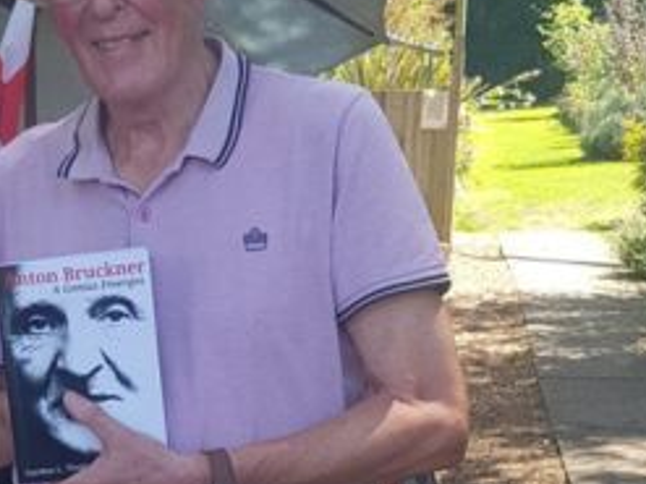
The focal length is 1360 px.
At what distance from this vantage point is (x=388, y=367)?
177cm

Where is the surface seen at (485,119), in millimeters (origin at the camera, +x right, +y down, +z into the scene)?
(4184, -3206, 36364)

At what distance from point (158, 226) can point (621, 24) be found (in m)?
23.9

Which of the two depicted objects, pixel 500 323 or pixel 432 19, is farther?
pixel 432 19

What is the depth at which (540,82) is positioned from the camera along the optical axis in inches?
1695

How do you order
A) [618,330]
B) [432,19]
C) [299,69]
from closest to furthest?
[299,69]
[618,330]
[432,19]

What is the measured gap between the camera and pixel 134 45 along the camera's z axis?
72.1 inches

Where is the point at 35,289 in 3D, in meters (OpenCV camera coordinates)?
(-0.39, 0.06, 1.79)

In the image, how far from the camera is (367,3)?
4.85m

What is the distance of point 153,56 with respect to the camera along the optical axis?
1832mm

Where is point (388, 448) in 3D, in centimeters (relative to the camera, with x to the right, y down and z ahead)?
(8, 26, 175)

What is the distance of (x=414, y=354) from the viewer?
5.81 feet

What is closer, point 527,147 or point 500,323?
point 500,323

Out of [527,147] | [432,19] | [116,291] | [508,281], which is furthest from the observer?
[527,147]

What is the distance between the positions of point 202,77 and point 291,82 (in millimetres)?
126

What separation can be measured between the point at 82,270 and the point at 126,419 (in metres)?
0.21

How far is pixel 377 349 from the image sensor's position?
1.78 m

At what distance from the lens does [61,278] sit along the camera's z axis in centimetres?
179

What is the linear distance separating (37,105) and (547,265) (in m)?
8.98

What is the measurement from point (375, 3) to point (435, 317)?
322cm

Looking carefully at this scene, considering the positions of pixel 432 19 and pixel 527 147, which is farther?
pixel 527 147

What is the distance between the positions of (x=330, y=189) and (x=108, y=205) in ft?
1.04

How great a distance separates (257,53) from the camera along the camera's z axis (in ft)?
16.4
